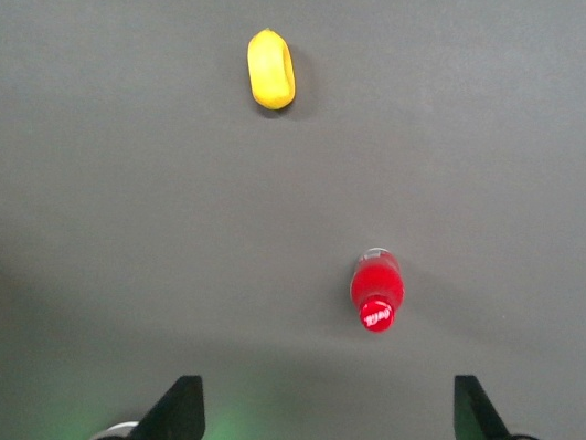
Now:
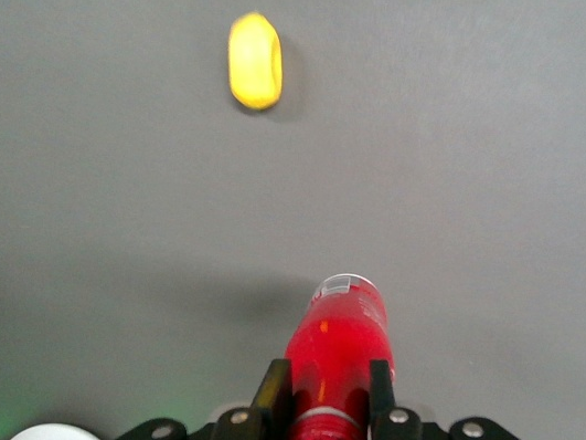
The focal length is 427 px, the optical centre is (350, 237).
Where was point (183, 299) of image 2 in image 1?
[229, 290]
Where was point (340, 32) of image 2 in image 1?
[340, 34]
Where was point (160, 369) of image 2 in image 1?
[215, 360]
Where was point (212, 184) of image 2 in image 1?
[244, 182]
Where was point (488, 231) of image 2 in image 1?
[499, 192]
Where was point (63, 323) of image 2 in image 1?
[126, 326]
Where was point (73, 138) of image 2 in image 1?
[123, 159]
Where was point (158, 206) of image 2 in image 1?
[199, 208]
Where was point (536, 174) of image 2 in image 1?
[536, 133]
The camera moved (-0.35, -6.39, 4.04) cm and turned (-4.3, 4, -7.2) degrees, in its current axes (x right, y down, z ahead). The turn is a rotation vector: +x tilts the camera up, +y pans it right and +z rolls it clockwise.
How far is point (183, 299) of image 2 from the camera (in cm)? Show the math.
Same point in image 1: (229, 290)
Lens distortion: small
With the camera's turn undone = (229, 290) rotated by (4.3, -4, 7.2) degrees = (193, 241)
Disparity in y = 241 - 299 = -58 px
Pixels from centre = 241 - 237 = 4 px
Depth = (focal length * move down - pixels from centre * move ahead) / disparity = (427 * (-6.39) - 4 * 4.04) / (-58) = (-2728.53 - 16.16) / (-58) = -2744.69 / (-58) = 47.3 cm
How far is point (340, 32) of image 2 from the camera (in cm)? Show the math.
Same point in image 1: (340, 34)
Lens distortion: small
With the camera's turn undone = (340, 34) rotated by (4.3, -4, 7.2) degrees = (338, -9)
Disparity in y = -9 - 32 = -41 px
Pixels from centre = -9 - 237 = -246 px
Depth = (focal length * move down - pixels from centre * move ahead) / disparity = (427 * (-6.39) - (-246) * 4.04) / (-41) = (-2728.53 - (-993.84)) / (-41) = -1734.69 / (-41) = 42.3 cm
